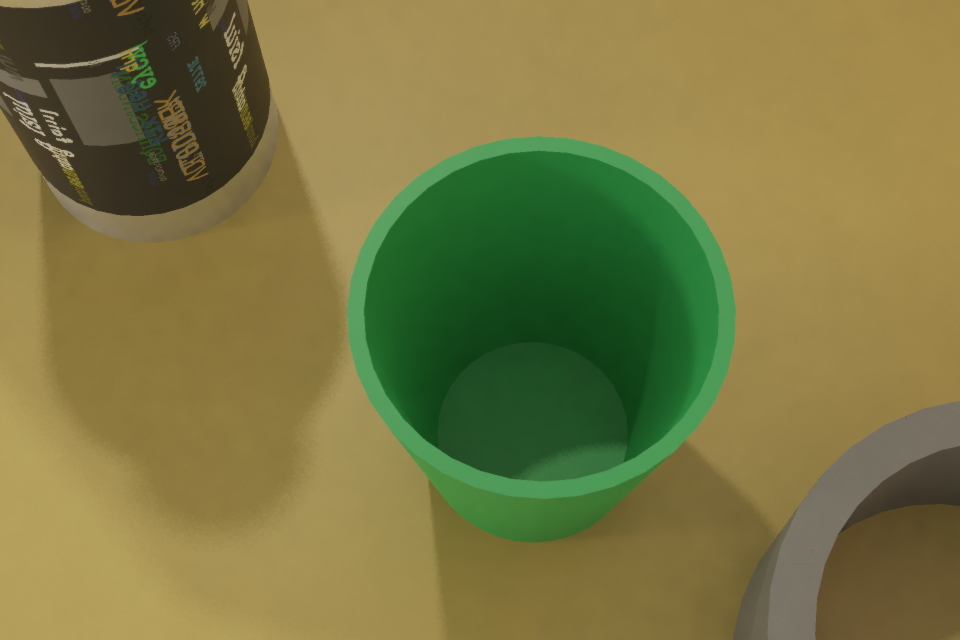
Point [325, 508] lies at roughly 13.4 inches from the camera.
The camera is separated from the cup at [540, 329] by 13.6 inches.
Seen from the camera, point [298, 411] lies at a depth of 13.8 inches.
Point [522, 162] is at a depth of 11.4 inches.
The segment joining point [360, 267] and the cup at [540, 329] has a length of 3.0 inches.
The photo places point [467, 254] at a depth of 12.2 inches.
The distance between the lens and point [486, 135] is 14.7 inches.
